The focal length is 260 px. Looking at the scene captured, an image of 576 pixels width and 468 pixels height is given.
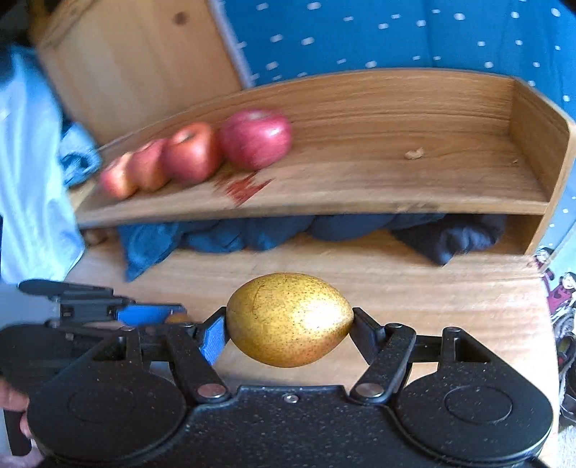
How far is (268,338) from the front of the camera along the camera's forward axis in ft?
0.374

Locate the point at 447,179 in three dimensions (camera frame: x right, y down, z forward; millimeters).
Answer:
(127, -56, 187)

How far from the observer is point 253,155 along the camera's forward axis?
0.236 meters

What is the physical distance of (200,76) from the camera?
0.254 meters

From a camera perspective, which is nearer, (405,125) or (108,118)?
(405,125)

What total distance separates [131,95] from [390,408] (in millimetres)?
436

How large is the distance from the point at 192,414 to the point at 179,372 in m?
0.018

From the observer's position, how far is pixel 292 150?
26.9 centimetres

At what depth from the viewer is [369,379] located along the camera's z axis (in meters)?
0.062

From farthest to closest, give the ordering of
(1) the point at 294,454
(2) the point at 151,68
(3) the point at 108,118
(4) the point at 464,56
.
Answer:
(3) the point at 108,118 → (2) the point at 151,68 → (4) the point at 464,56 → (1) the point at 294,454

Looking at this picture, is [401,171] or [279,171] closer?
[401,171]

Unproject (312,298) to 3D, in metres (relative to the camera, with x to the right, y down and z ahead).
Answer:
(0.010, 0.022, 0.121)

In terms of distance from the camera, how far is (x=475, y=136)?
0.205 m

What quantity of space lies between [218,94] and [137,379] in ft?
1.014

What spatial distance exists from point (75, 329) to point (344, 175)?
231 millimetres

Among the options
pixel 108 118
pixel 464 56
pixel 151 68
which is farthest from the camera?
pixel 108 118

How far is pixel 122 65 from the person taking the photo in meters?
0.250

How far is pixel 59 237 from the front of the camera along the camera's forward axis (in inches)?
14.15

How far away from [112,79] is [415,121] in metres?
0.406

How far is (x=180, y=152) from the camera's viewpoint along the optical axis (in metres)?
0.252

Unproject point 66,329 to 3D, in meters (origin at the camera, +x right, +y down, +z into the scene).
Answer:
(-0.129, 0.047, 0.109)

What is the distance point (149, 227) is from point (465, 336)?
0.331 metres
